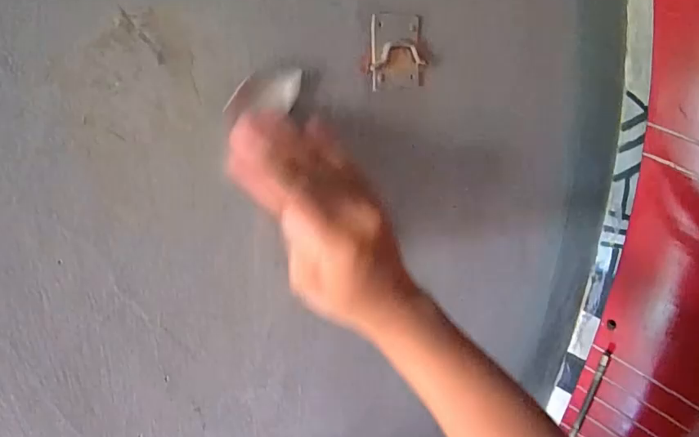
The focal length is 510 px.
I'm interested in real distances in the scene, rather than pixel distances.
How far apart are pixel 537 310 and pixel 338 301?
733 mm

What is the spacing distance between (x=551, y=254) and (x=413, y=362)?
0.650 meters

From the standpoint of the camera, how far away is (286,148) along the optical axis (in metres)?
0.304

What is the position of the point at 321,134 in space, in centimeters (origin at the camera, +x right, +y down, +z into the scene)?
(-1.7, -5.6, 33.5)

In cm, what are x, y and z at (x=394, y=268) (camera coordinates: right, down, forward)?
(3.0, 3.3, 33.7)

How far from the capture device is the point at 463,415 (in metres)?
0.327

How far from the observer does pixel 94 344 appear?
252 mm

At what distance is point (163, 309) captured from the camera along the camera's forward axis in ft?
0.934

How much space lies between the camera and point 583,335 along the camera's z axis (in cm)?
135.0

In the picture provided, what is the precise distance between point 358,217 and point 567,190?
2.268ft

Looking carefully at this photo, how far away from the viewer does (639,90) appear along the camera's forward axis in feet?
3.504

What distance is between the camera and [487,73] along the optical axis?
525 mm

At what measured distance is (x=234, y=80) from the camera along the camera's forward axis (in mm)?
280

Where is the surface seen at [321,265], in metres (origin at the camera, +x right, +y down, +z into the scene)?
(-0.017, 0.029, 0.312)

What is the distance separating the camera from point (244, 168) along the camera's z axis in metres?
0.290
